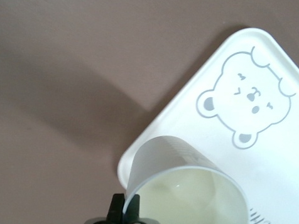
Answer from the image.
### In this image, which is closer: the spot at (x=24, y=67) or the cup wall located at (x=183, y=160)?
The cup wall located at (x=183, y=160).

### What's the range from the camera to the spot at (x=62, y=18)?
I'd say 23.2 centimetres.

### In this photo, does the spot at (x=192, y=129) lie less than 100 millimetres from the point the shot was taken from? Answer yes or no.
no

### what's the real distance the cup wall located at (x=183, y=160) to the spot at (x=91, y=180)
I'd say 17.0 centimetres.

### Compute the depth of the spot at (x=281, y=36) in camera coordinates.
About 26.7 centimetres from the camera.

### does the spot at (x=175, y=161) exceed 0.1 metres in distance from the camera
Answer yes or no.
yes

